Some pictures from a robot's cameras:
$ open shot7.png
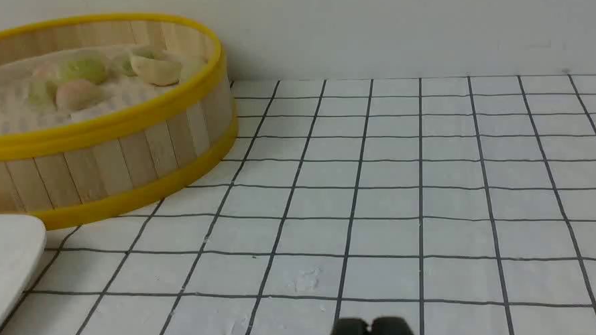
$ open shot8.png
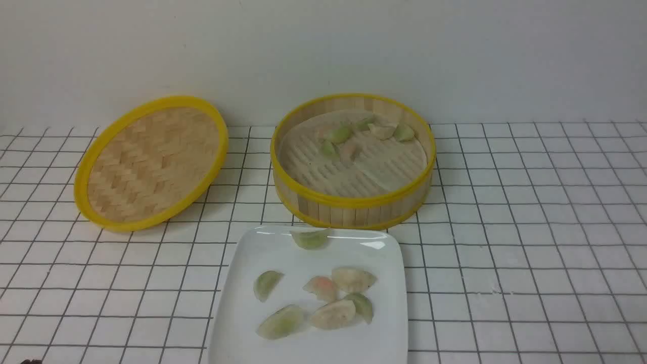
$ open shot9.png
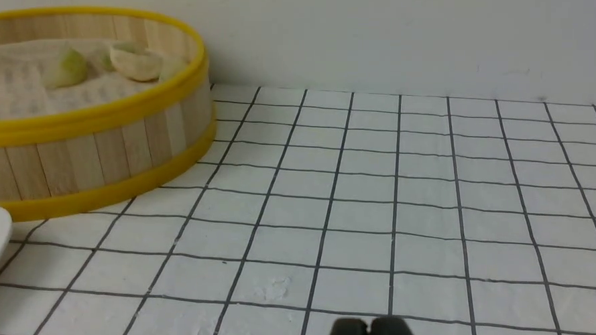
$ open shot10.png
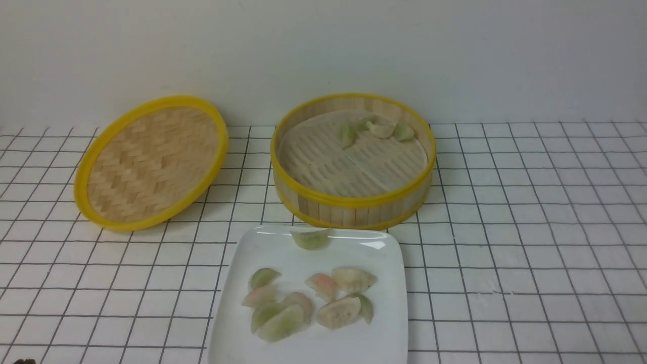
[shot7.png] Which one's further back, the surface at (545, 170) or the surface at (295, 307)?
the surface at (545, 170)

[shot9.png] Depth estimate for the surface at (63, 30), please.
0.604 meters

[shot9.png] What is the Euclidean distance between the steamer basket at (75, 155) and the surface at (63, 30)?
0.235 meters

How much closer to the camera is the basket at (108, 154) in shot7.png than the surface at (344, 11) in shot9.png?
0.153 meters

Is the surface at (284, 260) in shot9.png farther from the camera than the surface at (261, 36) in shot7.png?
no

